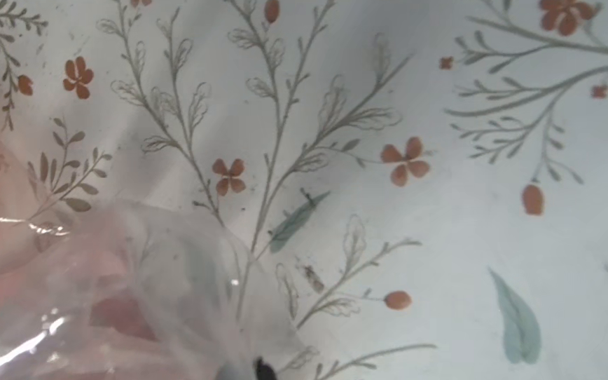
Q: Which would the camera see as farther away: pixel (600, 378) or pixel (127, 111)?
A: pixel (127, 111)
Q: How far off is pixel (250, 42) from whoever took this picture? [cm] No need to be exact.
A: 16
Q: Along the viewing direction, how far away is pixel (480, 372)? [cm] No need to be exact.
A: 16
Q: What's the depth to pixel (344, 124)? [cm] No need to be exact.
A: 16
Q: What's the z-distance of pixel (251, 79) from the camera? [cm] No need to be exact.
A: 17
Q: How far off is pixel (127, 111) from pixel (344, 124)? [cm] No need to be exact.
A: 9
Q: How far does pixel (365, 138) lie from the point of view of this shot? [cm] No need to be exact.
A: 16
